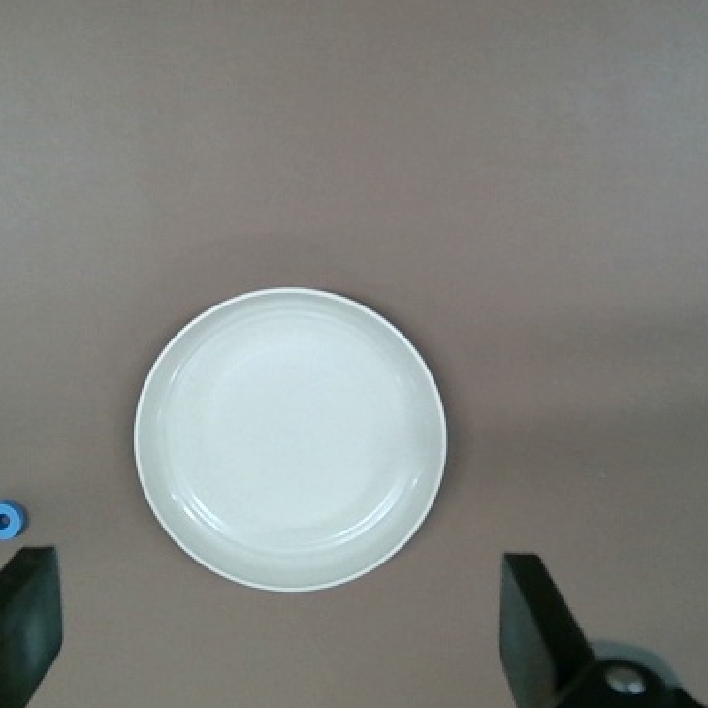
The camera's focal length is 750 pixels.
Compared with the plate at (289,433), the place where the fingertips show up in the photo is lower.
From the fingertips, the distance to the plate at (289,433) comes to 33.5 centimeters.
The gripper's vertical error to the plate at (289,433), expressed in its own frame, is 6.9 centimeters down.
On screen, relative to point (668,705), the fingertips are higher.
